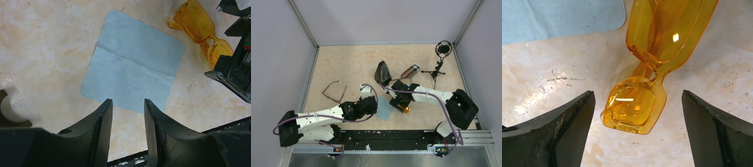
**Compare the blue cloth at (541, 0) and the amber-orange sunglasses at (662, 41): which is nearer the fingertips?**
the amber-orange sunglasses

